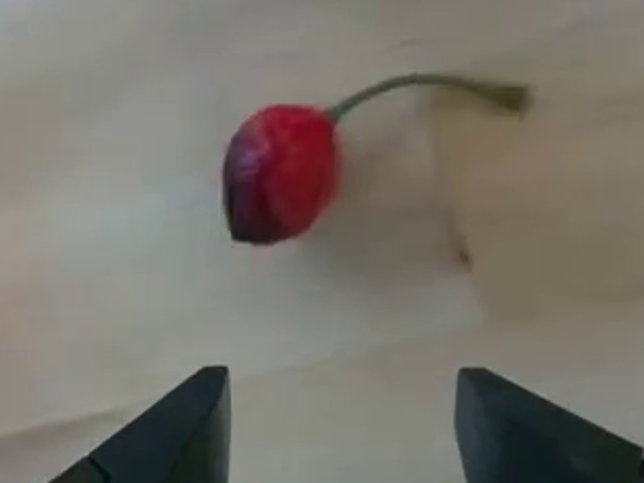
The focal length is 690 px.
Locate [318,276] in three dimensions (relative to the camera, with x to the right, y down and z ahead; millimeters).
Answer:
(-1, 7, 130)

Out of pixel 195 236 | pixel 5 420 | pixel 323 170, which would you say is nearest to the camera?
pixel 323 170

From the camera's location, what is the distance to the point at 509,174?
11.7cm

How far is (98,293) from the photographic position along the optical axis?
0.464 feet

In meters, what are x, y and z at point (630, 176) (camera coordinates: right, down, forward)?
(0.049, -0.010, 0.114)

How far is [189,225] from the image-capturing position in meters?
0.132

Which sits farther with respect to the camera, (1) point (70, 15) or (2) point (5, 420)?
(2) point (5, 420)

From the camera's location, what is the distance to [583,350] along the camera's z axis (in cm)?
12.4

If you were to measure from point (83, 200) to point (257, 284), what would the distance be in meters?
0.038

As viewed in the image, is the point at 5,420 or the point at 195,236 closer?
the point at 195,236

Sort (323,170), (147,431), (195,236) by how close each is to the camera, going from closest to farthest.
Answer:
(147,431) → (323,170) → (195,236)

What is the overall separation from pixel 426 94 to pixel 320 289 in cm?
4.0

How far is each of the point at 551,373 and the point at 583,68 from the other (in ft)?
0.175

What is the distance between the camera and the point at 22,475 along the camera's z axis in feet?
0.533

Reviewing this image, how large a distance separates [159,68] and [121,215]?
2.9 cm

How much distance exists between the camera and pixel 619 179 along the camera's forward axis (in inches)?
4.49

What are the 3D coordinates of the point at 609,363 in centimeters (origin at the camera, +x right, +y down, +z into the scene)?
(5.1, 2.2, 12.3)

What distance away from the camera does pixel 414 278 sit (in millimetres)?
126

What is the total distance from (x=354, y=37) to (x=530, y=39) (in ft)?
0.091

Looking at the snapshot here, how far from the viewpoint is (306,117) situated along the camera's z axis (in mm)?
110

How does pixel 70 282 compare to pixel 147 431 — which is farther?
pixel 70 282

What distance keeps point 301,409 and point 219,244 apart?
0.038m

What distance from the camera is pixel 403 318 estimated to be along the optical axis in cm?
12.9
